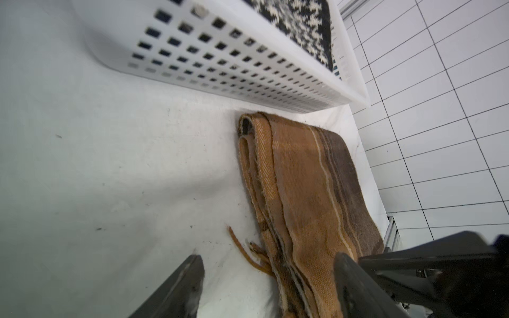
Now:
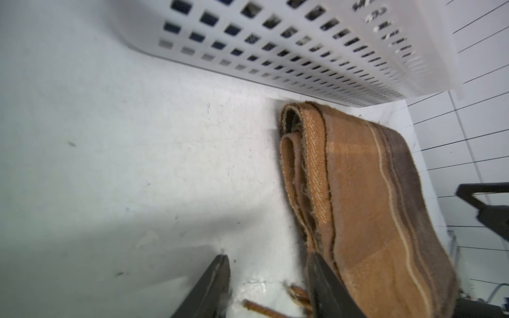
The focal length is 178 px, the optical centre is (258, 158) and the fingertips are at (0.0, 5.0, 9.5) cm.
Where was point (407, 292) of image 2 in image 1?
[336, 248]
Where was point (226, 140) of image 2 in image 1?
[184, 137]
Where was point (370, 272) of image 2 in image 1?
[307, 233]
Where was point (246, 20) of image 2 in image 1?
[191, 56]
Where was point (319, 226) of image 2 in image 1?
[267, 201]
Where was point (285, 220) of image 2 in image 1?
[235, 199]
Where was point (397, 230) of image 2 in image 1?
[332, 205]
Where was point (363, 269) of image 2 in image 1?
[303, 232]
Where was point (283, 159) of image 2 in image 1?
[241, 154]
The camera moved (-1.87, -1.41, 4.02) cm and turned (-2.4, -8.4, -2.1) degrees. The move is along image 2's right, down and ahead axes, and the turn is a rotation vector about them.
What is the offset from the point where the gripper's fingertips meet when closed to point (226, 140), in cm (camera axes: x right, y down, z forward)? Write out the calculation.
Same point in image 1: (184, 137)
Lens distortion: small, but non-square pixels can throw off triangulation
Estimated depth ≈ 11.6 cm
Right of the camera = (x − centre x) × depth / focal length = (226 − 258) × 11.6 / 178 = -2.1 cm
Down from the camera = (y − centre y) × depth / focal length = (140 − 158) × 11.6 / 178 = -1.2 cm
From the fingertips = (right, down, depth) − fingertips = (-2.1, -1.2, 11.6) − (0.0, 5.0, 9.5) = (-2.1, -6.2, 2.1) cm
Between the fingers? no
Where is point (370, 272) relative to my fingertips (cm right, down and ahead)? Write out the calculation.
Same point in image 1: (307, 233)
Lens distortion: small
Without the rotation = (307, 233) rotated by (2.4, 8.4, 2.1) degrees = (333, 230)
Disparity in y = 230 − 272 = -42 px
Pixels from centre = 230 − 158 = 72 px
Depth = (focal length × move down − pixels from centre × move ahead) / disparity = (178 × (-1.41) − 72 × 4.02) / (-42) = (-250.98 − 289.44) / (-42) = -540.42 / (-42) = 12.9 cm
Right of the camera ≈ 8.1 cm
Down from the camera ≈ 7.7 cm
From the fingertips = (right, down, depth) − fingertips = (8.1, 7.7, 12.9) − (0.0, 5.0, 9.5) = (8.1, 2.7, 3.4) cm
Between the fingers? no
